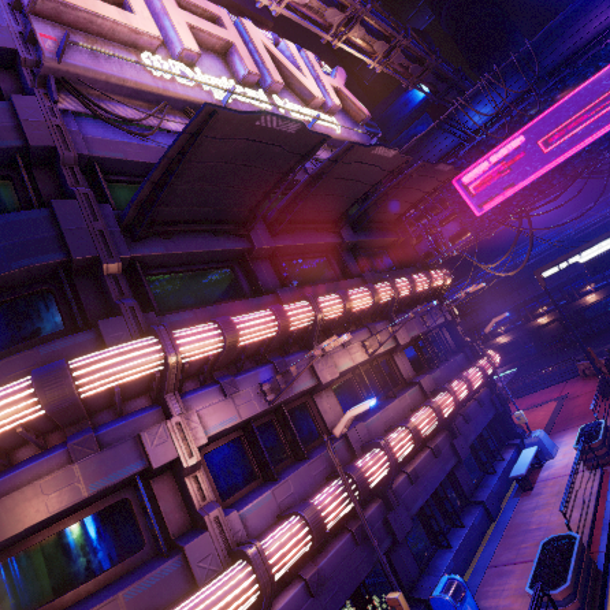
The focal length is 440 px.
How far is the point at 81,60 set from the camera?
11302 millimetres

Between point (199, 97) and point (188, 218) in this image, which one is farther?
point (199, 97)

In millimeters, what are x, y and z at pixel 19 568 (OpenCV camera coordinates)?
(-5246, 4861, 8922)

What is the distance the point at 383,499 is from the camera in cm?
1257

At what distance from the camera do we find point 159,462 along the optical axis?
8960 mm

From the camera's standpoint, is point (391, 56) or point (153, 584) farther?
point (391, 56)

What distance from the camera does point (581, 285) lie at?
4143 cm

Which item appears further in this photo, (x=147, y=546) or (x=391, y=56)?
(x=391, y=56)

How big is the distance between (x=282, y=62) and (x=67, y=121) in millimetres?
9947

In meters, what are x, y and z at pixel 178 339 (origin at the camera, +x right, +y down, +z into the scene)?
(-2.67, 0.72, 9.72)

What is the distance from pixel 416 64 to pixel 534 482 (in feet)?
88.4

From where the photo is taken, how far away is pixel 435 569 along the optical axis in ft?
43.0

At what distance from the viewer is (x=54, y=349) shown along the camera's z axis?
29.9ft

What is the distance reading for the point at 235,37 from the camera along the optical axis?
1611 cm

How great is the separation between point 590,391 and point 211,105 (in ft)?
81.4

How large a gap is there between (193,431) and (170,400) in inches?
33.9

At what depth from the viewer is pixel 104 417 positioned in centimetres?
926

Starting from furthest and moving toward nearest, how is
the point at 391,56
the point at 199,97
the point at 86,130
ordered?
the point at 391,56, the point at 199,97, the point at 86,130

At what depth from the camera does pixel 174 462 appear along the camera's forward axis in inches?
368

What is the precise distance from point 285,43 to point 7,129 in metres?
13.2

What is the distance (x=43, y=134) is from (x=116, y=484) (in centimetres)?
804

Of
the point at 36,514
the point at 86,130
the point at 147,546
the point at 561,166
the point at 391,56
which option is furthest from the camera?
the point at 391,56

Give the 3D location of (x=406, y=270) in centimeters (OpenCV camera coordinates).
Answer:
(491, -169, 2043)
